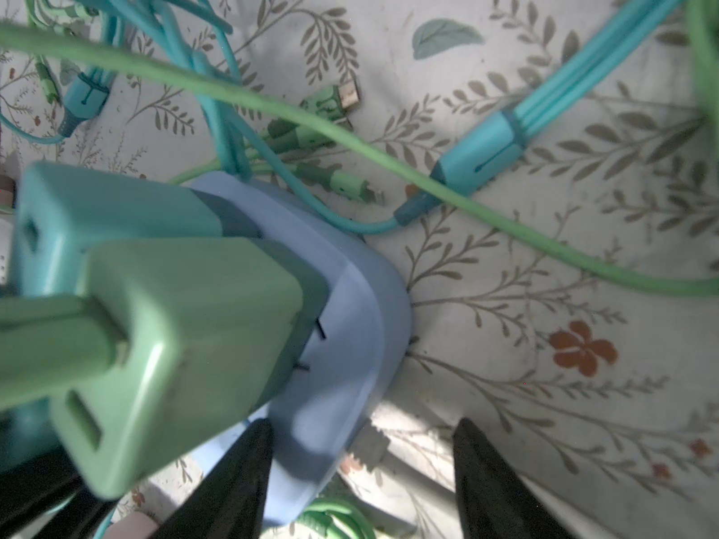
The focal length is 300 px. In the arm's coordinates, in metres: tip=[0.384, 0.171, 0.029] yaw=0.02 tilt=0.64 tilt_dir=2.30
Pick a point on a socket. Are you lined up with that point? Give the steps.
Socket: pixel (350, 326)
Spot straight below the gripper: (361, 435)
Error right in the picture ≈ 0.002 m
Error up in the picture ≈ 0.034 m
Picture right, in the arm's axes = (cos(yaw), sin(yaw)) = (cos(0.02), sin(0.02)) = (1.000, 0.020)
Picture up, in the arm's axes = (-sin(yaw), cos(yaw)) = (-0.020, 1.000)
Move = error right × picture right + error up × picture up = 0.002 × (1.000, 0.020) + 0.034 × (-0.020, 1.000) = (0.001, 0.034) m
Goal = tip + move = (0.384, 0.171) + (0.001, 0.034) = (0.385, 0.205) m
Distance to move = √(0.001² + 0.034²) = 0.034 m
Lined up (within 0.02 m)? 0.034 ≥ 0.02, so no
